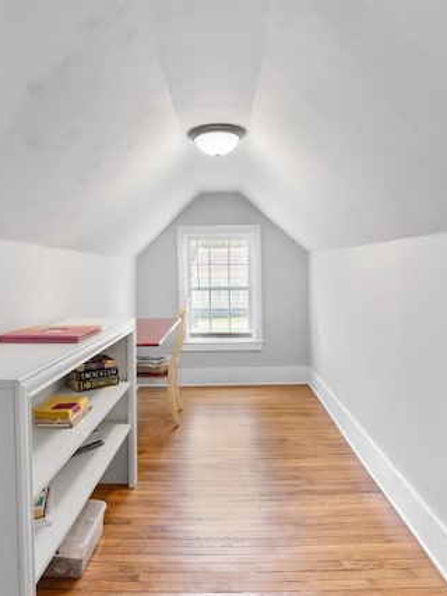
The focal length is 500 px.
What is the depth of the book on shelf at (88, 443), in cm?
272.3
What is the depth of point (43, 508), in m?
1.937
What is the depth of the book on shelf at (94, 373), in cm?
280.7
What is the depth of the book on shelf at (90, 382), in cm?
278.0
